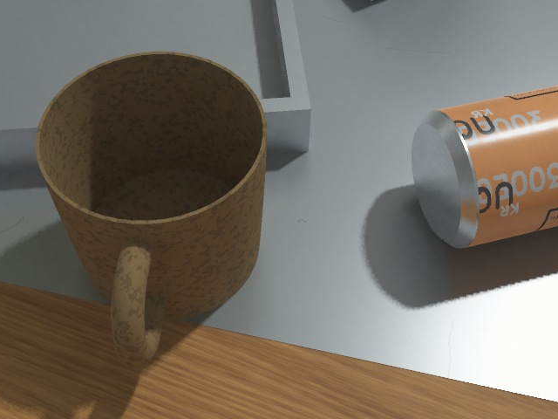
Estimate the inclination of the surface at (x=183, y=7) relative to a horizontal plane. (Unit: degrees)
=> 0 deg
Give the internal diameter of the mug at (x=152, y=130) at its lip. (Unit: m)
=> 0.07 meters
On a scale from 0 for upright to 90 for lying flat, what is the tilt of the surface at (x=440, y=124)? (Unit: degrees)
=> 41 deg
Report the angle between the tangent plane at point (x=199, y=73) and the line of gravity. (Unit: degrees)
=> 1 deg
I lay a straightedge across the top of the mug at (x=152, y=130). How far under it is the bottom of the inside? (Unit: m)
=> 0.06 meters
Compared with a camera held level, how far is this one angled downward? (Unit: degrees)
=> 54 deg
